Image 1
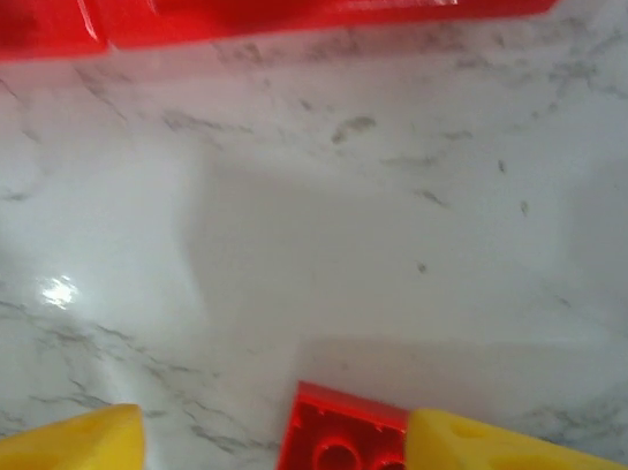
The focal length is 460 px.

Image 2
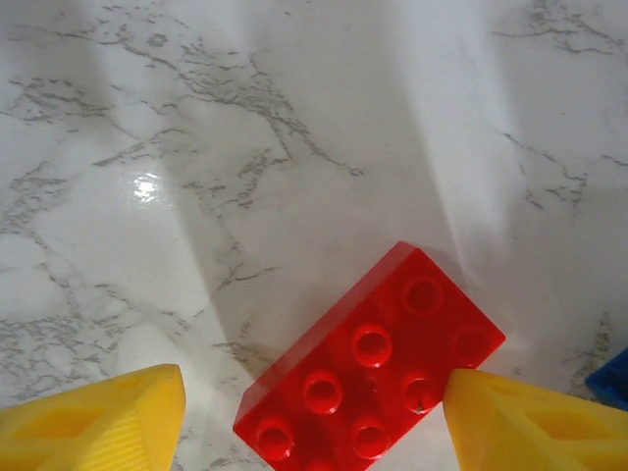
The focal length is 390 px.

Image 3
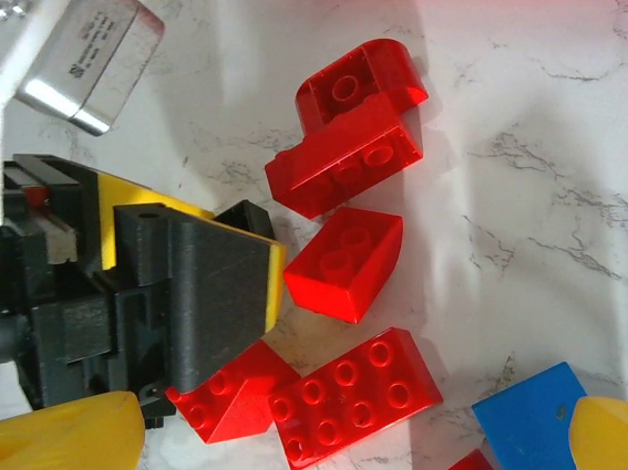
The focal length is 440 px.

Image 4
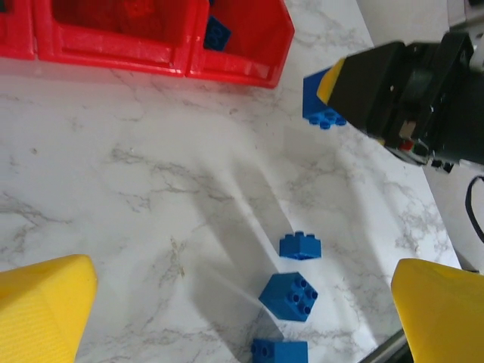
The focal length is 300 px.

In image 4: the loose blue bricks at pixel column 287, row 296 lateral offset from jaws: right: 3.8 centimeters
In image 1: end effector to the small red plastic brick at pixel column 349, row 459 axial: 2.2 centimeters
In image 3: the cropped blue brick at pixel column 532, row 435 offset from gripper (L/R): right: 5.1 centimeters
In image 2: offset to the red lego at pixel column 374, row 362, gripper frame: right: 1.4 centimeters, up: 0.7 centimeters, forward: 0.1 centimeters
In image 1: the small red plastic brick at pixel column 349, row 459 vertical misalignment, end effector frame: down: 3.3 centimeters
